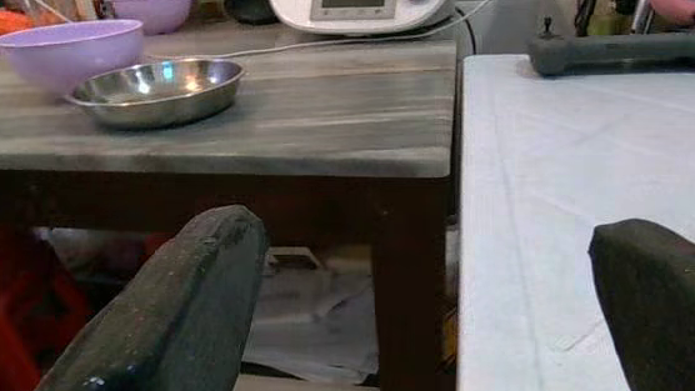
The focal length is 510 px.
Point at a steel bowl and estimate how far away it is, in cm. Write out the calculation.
Position in the image: (201, 93)
Edges: (80, 106), (237, 83)
Size in pixels = sqrt((237 - 80)**2 + (106 - 83)**2) = 159 px
Actual size ~ 13.3 cm
Depth = focal length * actual size / size in pixels = 510 * 13.3 / 159 = 42.7 cm
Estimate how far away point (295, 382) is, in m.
0.87
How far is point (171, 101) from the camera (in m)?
0.43
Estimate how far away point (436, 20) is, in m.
0.73
